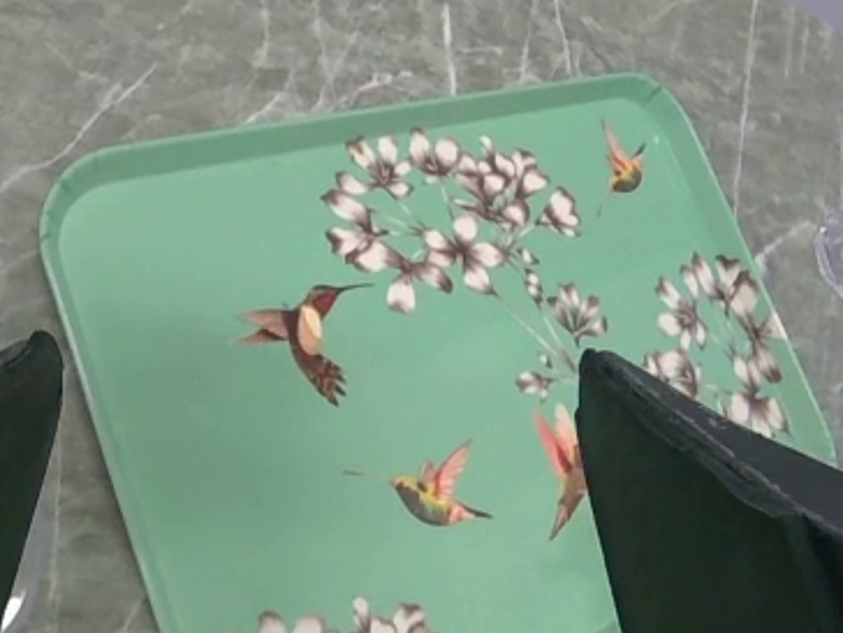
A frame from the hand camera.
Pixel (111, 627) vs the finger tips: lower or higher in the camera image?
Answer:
lower
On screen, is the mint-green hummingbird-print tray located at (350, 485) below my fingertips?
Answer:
yes
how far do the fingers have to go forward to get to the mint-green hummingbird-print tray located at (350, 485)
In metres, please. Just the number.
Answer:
0.106
